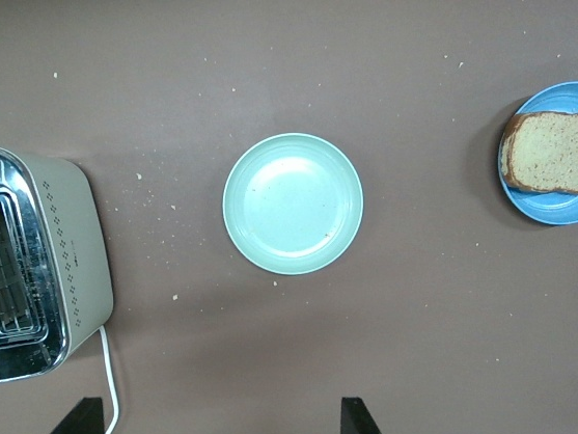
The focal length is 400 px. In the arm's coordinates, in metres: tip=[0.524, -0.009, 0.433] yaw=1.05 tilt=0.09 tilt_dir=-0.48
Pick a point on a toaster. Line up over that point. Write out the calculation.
Toaster: pixel (23, 208)
Going straight down, the gripper lands at: (240, 245)
Gap right in the picture ~ -0.218 m
Gap up in the picture ~ 0.069 m
Picture right, in the arm's axes = (cos(yaw), sin(yaw)) = (cos(1.05), sin(1.05)) = (0.498, 0.867)
Picture up, in the arm's axes = (-sin(yaw), cos(yaw)) = (-0.867, 0.498)
Move = gap right * picture right + gap up * picture up = -0.218 * (0.498, 0.867) + 0.069 * (-0.867, 0.498) = (-0.168, -0.155) m
Goal = tip + move = (0.524, -0.009) + (-0.168, -0.155) = (0.356, -0.164) m
Distance to move = sqrt((-0.168)**2 + (-0.155)**2) = 0.229 m
Lined up to begin with (within 0.02 m)? 0.229 >= 0.02, so no
